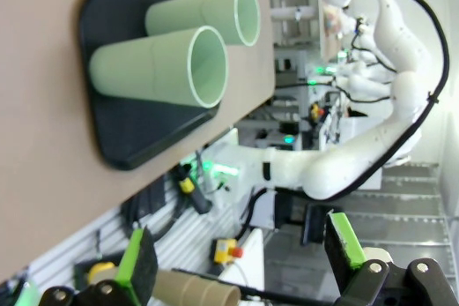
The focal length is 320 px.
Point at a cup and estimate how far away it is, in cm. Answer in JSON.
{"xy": [177, 68], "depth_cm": 30.8}
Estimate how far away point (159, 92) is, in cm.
33.7
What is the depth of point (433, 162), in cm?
443.2
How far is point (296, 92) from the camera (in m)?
2.239
